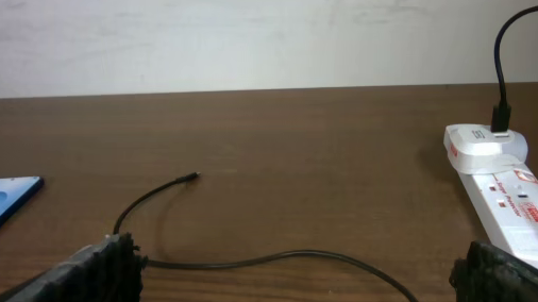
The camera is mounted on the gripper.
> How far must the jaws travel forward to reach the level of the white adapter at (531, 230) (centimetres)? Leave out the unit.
14.9
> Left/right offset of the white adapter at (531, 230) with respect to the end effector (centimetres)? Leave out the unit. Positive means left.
-18.6
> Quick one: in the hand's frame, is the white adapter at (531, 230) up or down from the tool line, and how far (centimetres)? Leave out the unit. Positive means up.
-12.0
